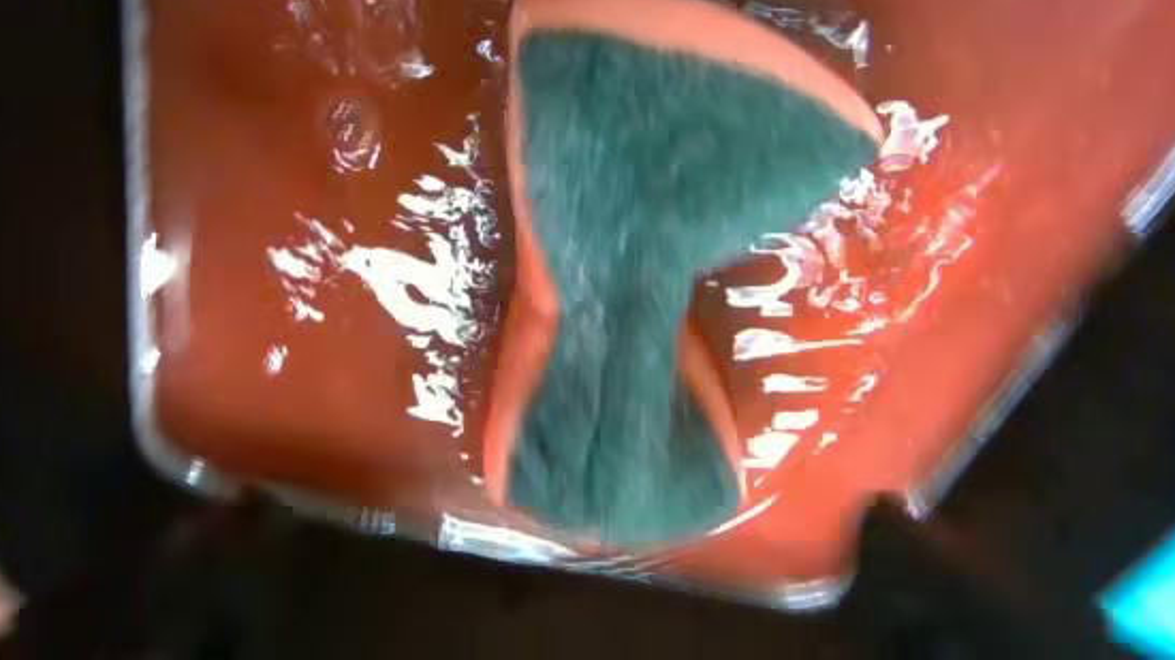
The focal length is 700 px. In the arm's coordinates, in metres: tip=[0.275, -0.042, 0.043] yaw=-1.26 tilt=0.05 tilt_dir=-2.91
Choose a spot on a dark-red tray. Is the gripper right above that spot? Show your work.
Dark-red tray: at (289, 146)
Where the gripper would land: (564, 407)
Offset right in the image ≈ -0.048 m
Offset up in the image ≈ 0.036 m
Image right, in the arm's axes = (cos(yaw), sin(yaw)) = (cos(-1.26), sin(-1.26)) = (0.306, -0.952)
Image up, in the arm's axes = (-sin(yaw), cos(yaw)) = (0.952, 0.306)
Move = offset right * image right + offset up * image up = -0.048 * (0.306, -0.952) + 0.036 * (0.952, 0.306) = (0.020, 0.057) m
Target = tip + move = (0.275, -0.042) + (0.020, 0.057) = (0.295, 0.015) m
Distance to move = sqrt(0.020^2 + 0.057^2) = 0.060 m
Lined up (within 0.02 m)? 0.060 >= 0.02, so no
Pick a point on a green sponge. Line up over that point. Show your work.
Green sponge: at (663, 297)
Where the gripper would land: (564, 407)
Offset right in the image ≈ 0.015 m
Offset up in the image ≈ 0.021 m
Image right, in the arm's axes = (cos(yaw), sin(yaw)) = (cos(-1.26), sin(-1.26)) = (0.306, -0.952)
Image up, in the arm's axes = (-sin(yaw), cos(yaw)) = (0.952, 0.306)
Move = offset right * image right + offset up * image up = 0.015 * (0.306, -0.952) + 0.021 * (0.952, 0.306) = (0.025, -0.008) m
Target = tip + move = (0.275, -0.042) + (0.025, -0.008) = (0.300, -0.050) m
Distance to move = sqrt(0.025^2 + (-0.008)^2) = 0.026 m
Lined up before the move (within 0.02 m)? 0.026 >= 0.02, so no
